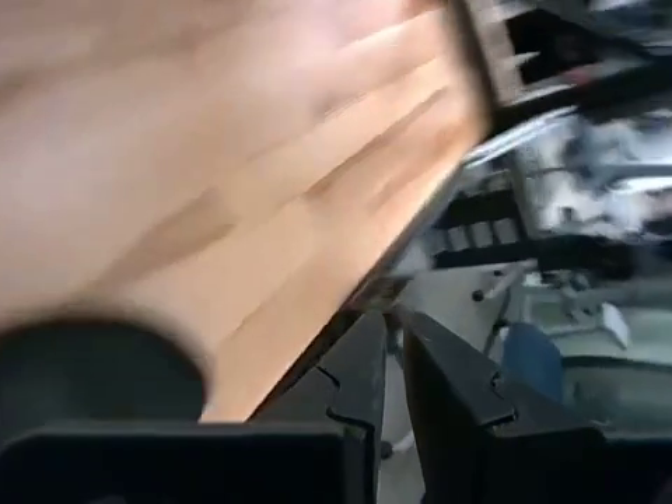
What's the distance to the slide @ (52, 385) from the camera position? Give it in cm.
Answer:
22
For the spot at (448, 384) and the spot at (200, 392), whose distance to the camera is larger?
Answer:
spot at (200, 392)
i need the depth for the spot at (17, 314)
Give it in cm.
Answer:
22
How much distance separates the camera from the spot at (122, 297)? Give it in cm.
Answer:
26
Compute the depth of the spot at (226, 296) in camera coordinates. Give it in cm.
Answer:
31
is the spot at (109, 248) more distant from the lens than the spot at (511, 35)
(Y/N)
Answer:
N.
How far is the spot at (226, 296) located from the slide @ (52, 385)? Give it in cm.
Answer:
11
